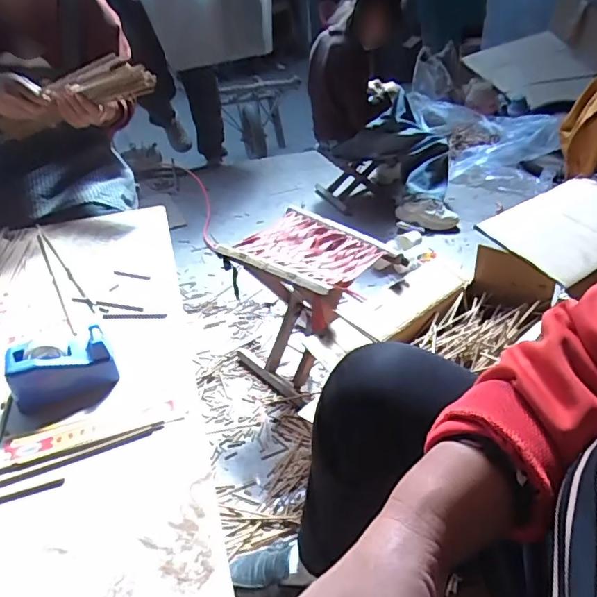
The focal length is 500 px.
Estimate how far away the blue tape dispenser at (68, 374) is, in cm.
51.7
